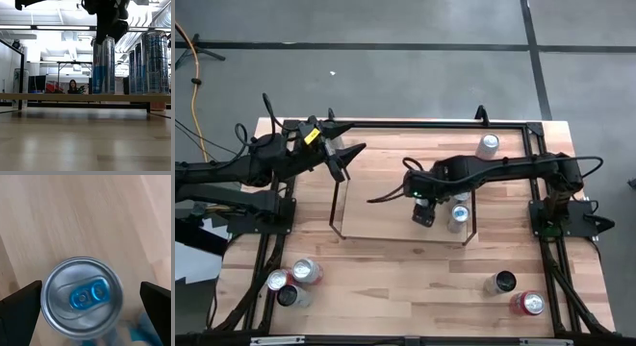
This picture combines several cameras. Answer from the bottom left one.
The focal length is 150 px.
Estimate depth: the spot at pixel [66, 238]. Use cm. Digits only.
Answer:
23.0
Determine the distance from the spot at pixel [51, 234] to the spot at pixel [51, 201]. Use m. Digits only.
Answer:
0.050
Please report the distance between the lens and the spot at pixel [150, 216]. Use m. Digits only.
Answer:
0.285
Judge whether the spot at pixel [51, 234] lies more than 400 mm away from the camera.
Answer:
no
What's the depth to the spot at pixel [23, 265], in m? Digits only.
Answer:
0.224
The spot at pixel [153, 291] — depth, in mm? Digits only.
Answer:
92
